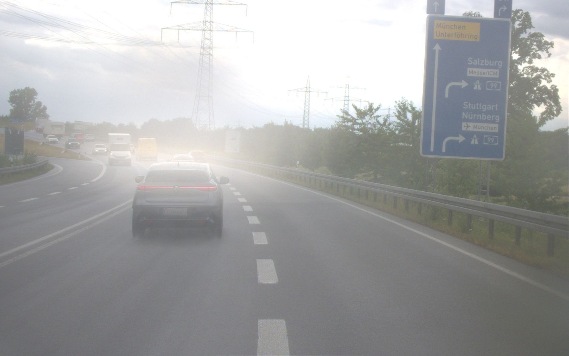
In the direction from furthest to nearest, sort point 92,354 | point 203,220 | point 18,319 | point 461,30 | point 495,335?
point 461,30
point 203,220
point 18,319
point 495,335
point 92,354

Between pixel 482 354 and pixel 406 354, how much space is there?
650 millimetres

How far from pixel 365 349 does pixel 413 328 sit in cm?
121

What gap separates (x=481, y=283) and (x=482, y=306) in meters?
2.16

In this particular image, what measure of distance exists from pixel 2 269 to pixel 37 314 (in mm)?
4253

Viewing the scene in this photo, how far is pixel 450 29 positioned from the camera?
1298 inches

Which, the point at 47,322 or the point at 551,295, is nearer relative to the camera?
the point at 47,322

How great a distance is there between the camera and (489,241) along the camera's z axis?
63.8 ft

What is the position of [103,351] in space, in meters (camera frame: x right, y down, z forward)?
(-1.44, 1.41, 8.16)

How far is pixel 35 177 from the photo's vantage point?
61556 millimetres

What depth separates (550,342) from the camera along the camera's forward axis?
8770mm

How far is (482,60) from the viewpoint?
33030 millimetres

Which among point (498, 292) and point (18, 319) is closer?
point (18, 319)

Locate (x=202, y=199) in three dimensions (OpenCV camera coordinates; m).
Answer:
(-1.48, 0.46, 18.75)

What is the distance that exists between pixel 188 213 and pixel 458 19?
1717 centimetres

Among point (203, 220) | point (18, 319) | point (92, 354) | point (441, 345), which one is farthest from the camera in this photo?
point (203, 220)

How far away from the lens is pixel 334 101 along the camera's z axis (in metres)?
33.4

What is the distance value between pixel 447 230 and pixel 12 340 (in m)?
15.5

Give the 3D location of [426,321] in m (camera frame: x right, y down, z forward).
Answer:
(1.39, 1.41, 9.80)

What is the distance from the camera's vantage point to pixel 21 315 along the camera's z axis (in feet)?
33.3

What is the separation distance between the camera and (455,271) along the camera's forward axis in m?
14.3

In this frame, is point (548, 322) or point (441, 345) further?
point (548, 322)

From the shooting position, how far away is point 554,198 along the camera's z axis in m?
37.4
